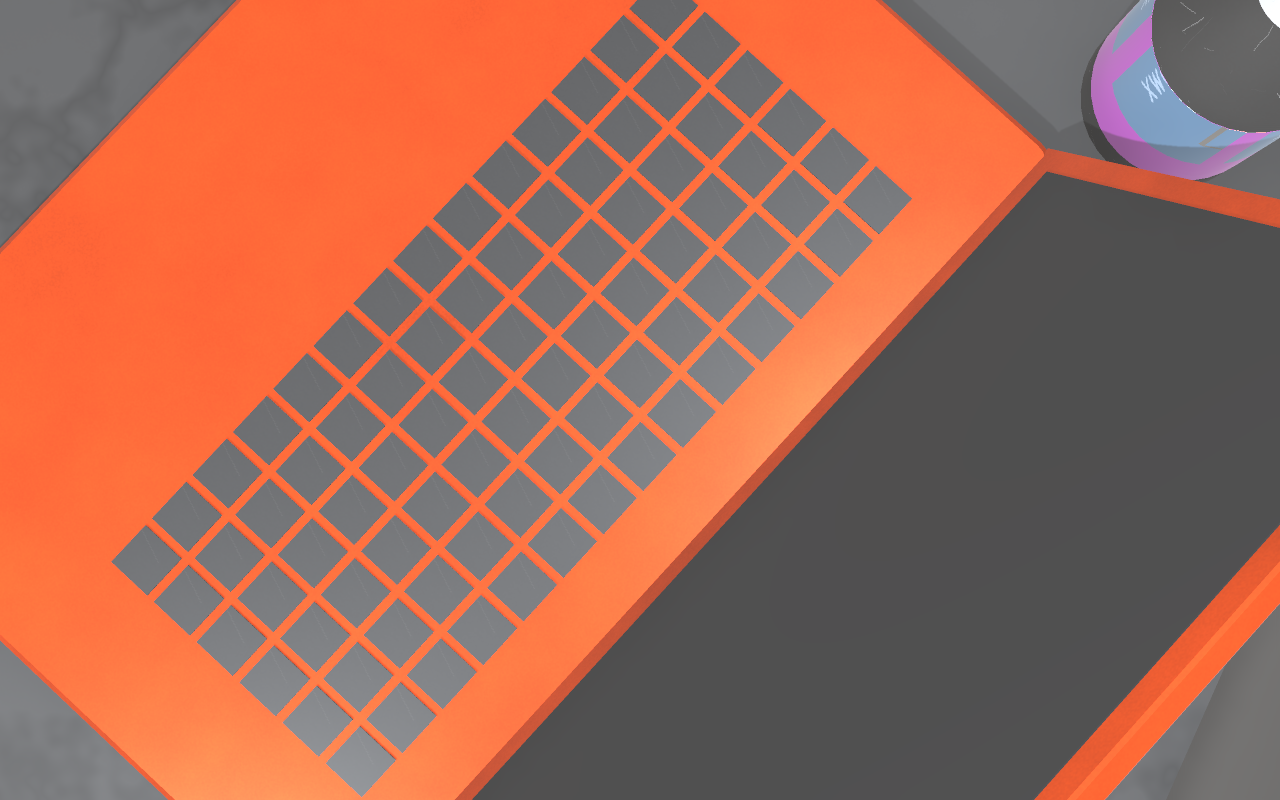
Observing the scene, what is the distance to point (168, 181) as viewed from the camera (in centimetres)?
62.0

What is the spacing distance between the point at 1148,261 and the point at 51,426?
1.141ft

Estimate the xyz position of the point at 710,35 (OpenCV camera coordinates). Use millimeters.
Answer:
(23, -120, 622)

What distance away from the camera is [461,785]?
1.987 ft

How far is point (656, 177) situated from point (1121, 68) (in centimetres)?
15.0

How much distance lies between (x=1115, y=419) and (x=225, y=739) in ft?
0.981

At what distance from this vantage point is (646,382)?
0.614 metres

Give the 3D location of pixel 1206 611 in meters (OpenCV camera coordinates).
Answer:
(0.128, 0.048, 0.426)

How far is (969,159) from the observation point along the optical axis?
0.620 metres

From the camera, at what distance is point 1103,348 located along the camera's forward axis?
522 mm

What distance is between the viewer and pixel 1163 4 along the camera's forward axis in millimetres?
535

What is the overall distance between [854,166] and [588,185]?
87mm

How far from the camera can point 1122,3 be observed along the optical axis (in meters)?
0.636

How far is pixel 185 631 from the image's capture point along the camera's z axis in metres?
0.608

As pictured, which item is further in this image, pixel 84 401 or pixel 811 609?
pixel 84 401

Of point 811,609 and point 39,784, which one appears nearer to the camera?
point 811,609
